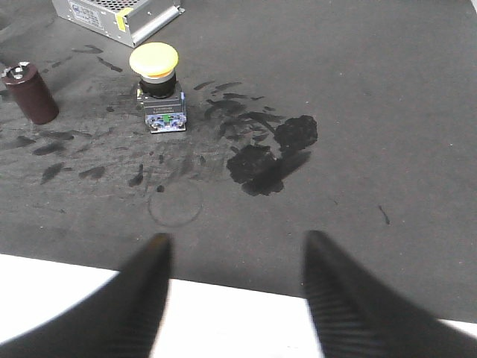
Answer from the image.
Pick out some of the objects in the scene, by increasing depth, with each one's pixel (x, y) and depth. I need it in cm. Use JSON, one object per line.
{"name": "dark brown cylinder", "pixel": [23, 80], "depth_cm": 31.8}
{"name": "silver metal power supply", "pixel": [128, 22], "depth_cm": 40.9}

